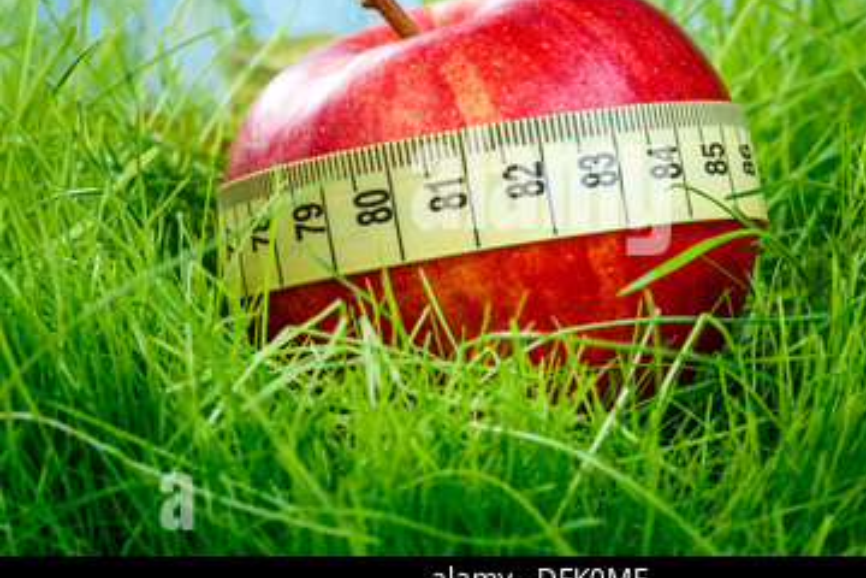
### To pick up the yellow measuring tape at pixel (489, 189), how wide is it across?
0.6 in

